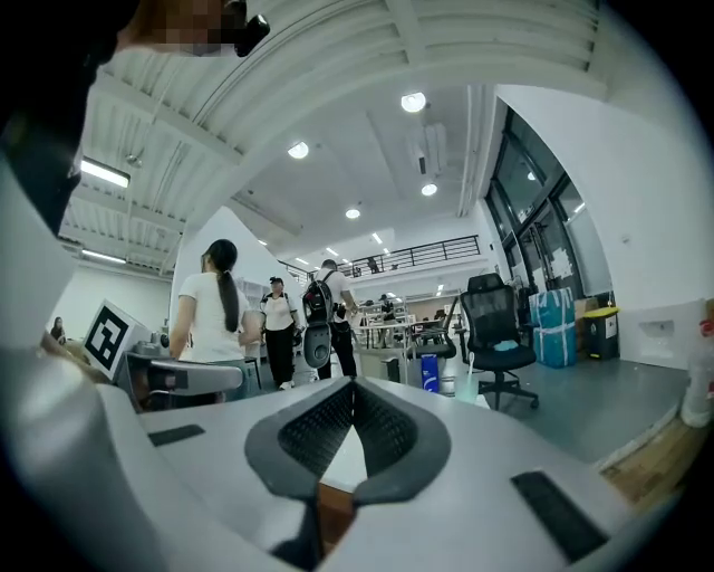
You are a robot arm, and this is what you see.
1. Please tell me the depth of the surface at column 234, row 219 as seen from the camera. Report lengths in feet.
About 10.5 ft from the camera.
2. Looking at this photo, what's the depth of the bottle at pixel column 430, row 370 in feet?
The bottle at pixel column 430, row 370 sits about 1.5 ft away.
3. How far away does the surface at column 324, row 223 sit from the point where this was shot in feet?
Somewhere near 22.5 ft.
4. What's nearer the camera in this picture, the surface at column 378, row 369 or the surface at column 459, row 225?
The surface at column 378, row 369 is in front.
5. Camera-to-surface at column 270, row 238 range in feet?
24.5 ft or so.
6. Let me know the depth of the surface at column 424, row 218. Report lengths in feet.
Close to 19.7 ft.
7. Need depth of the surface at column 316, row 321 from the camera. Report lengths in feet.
Its depth is about 5.3 ft.
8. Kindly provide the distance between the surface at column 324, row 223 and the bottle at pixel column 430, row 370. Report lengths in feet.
Roughly 24.0 ft in a straight line.
